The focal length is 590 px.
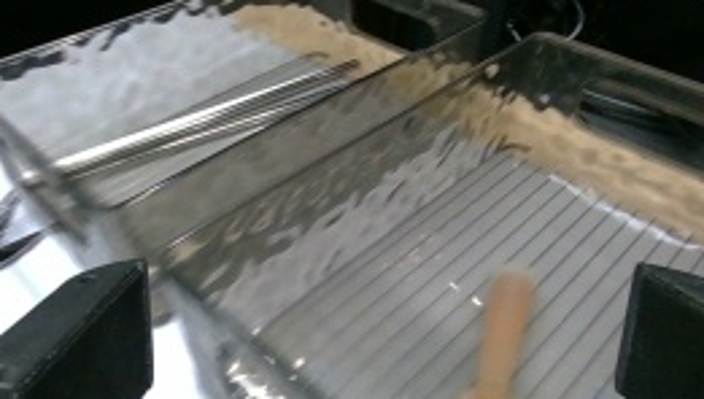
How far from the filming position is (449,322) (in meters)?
0.275

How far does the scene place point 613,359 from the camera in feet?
0.850

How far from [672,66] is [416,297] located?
1.356m

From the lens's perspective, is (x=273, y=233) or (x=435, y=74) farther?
(x=435, y=74)

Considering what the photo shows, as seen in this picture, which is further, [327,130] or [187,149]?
[187,149]

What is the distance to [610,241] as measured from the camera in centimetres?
32.0

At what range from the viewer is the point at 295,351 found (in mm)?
261

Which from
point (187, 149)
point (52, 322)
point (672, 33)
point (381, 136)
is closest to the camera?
point (52, 322)

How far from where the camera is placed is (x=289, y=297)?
0.913 ft

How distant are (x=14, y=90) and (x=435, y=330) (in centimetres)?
26.2

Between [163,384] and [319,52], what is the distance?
0.312 metres

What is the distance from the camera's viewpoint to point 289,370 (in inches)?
9.96

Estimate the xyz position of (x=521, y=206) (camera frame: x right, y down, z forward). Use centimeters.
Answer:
(9.7, 0.4, 34.2)

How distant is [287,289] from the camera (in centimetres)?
27.4

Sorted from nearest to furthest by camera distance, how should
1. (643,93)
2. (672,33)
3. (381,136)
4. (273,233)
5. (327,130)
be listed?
(273,233) < (381,136) < (327,130) < (643,93) < (672,33)

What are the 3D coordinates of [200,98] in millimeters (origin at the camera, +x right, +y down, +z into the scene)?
(-109, -72, 423)

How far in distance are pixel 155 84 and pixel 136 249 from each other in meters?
0.185

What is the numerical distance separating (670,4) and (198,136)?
132.0 centimetres

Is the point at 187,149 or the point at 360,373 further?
the point at 187,149

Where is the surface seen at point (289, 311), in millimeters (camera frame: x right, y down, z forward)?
(-30, 54, 278)

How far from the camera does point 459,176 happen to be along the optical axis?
36.0 centimetres

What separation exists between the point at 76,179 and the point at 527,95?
27.9 cm

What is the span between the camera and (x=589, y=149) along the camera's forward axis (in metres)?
0.354
